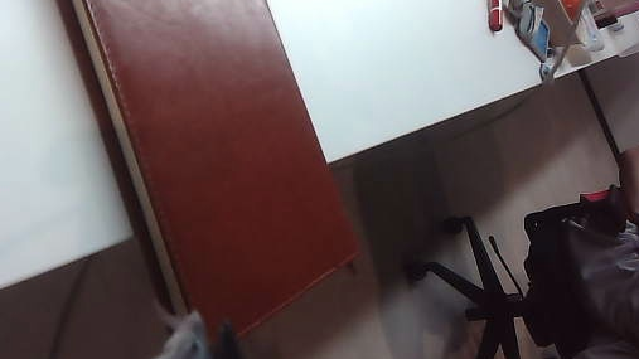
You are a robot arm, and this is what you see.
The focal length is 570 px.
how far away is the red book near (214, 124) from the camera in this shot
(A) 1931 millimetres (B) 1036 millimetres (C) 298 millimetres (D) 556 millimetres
C
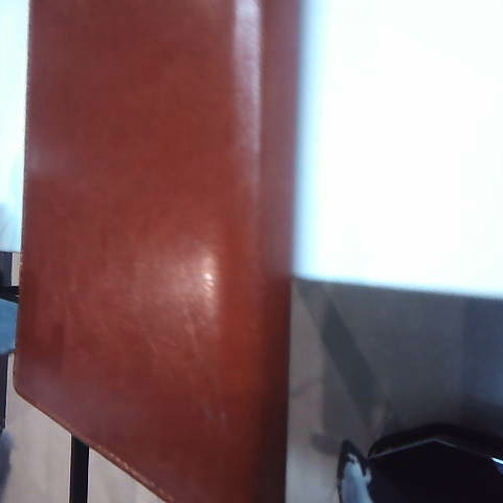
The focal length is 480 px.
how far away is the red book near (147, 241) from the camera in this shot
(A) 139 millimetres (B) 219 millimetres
A
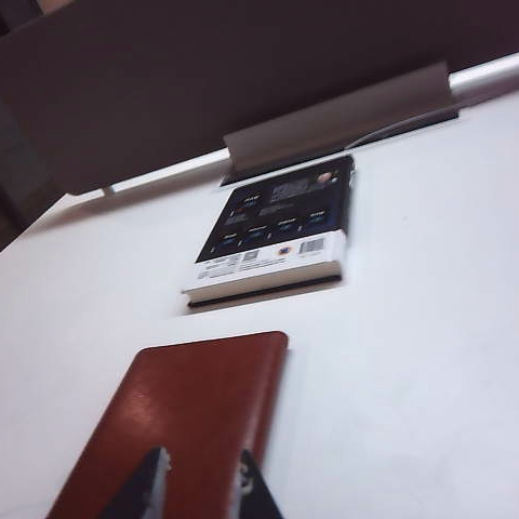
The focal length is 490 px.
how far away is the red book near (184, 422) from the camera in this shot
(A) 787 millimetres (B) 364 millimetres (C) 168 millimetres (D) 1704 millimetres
B
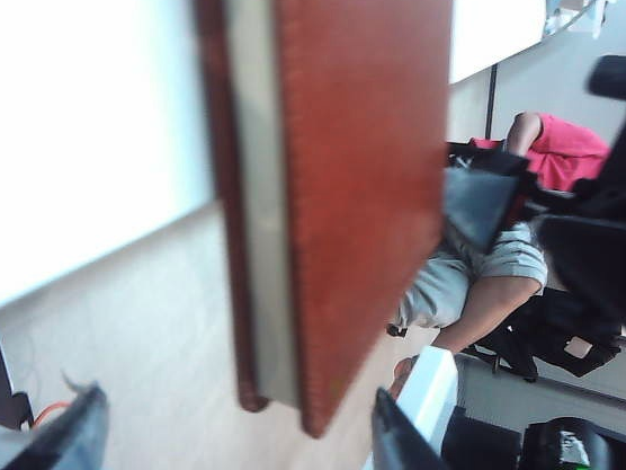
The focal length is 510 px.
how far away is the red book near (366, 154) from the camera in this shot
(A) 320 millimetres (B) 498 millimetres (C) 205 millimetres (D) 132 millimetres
D
